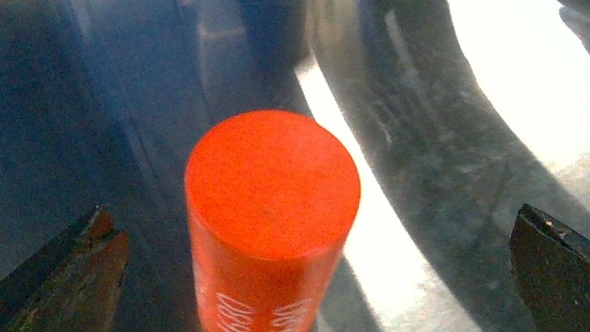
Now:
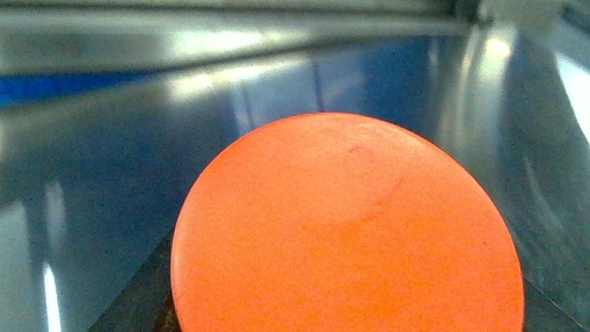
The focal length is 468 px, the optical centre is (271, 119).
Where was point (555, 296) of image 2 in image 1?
[405, 151]
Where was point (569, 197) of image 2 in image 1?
[422, 54]
